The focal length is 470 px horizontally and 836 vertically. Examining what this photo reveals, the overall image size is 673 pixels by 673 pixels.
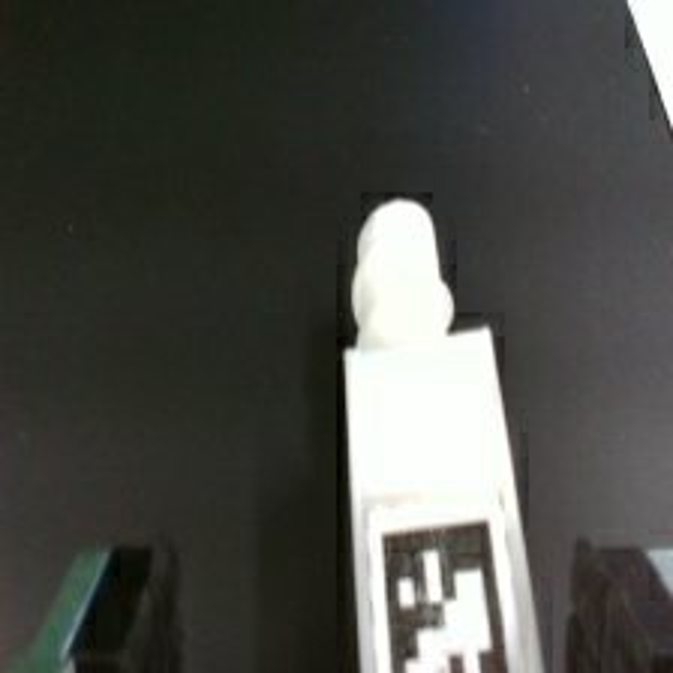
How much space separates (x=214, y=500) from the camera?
0.404 feet

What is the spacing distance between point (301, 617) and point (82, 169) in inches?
4.46

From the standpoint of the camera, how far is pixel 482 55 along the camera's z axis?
0.168m

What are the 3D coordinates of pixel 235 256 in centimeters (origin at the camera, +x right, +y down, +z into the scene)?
(-3.3, -1.3, 14.6)

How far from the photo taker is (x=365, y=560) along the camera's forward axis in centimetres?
8.7

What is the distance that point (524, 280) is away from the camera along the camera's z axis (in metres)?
0.139

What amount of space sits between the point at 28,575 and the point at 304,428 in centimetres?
7.2

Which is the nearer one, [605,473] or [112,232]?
[605,473]

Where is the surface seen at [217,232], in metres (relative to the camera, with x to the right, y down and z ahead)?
(-0.039, -0.017, 0.149)

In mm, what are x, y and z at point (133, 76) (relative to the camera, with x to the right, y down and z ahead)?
(-75, -52, 172)

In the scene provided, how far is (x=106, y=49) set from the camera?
6.97 inches

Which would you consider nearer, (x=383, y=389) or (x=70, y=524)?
(x=383, y=389)

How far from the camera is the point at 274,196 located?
0.501 ft

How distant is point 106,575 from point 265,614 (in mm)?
48

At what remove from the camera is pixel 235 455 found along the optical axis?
12.7cm

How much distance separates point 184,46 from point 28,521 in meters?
0.104

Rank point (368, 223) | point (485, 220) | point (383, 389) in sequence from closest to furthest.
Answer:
point (383, 389) → point (368, 223) → point (485, 220)

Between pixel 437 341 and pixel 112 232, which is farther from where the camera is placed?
pixel 112 232

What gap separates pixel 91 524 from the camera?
0.403 ft

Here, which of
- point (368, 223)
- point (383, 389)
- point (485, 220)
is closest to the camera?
point (383, 389)

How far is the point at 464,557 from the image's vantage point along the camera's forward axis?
8.6 cm

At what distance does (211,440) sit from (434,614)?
69mm
